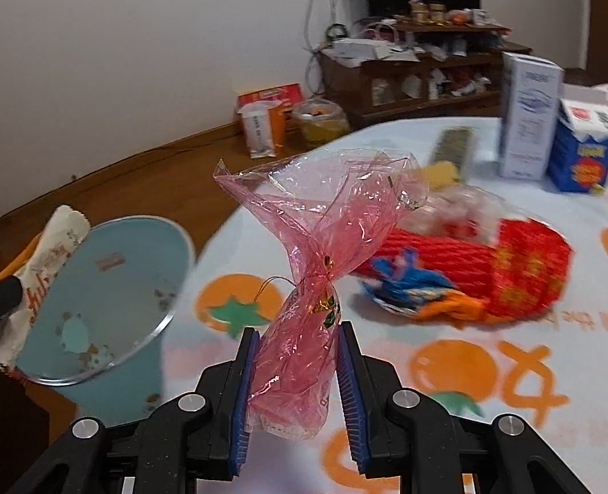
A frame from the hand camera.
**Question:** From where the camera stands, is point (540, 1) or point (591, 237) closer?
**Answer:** Point (591, 237)

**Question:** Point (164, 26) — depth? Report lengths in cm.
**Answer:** Around 150 cm

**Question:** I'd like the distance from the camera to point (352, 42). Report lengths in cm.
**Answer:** Around 156 cm

